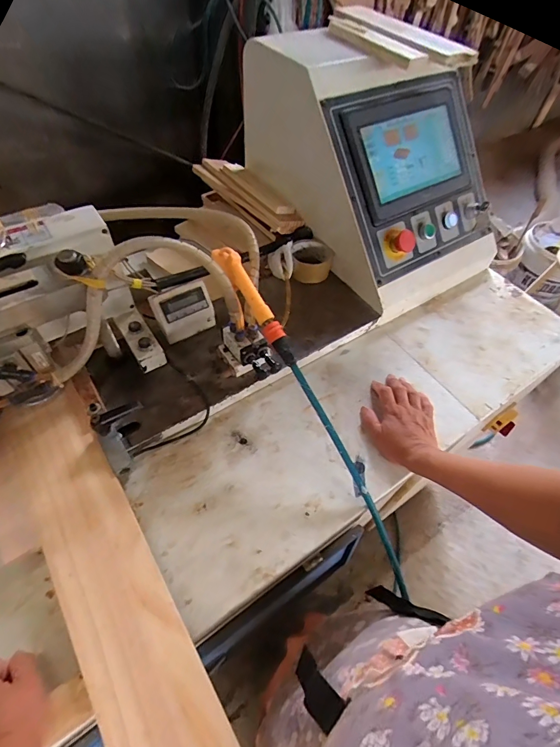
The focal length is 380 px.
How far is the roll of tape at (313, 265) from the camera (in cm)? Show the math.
Edges: (313, 239), (313, 284)
True size ~ 8.9 cm
Size in pixels = 284 - 239 = 45 px
Distance from the camera = focal length * true size / size in pixels = 380 * 8.9 / 45 = 75.2 cm
